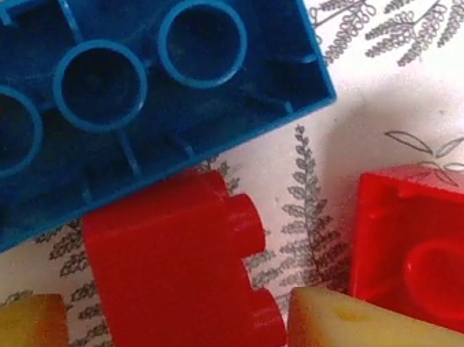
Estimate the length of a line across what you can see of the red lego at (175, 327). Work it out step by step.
True size ≈ 2.4 cm
Edge pixels: (114, 346), (274, 298)
Size in the image = √((274 - 114)² + (346 - 298)²) = 167 px
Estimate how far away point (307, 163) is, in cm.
10.5
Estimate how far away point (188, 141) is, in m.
0.086
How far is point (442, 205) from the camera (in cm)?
9.0
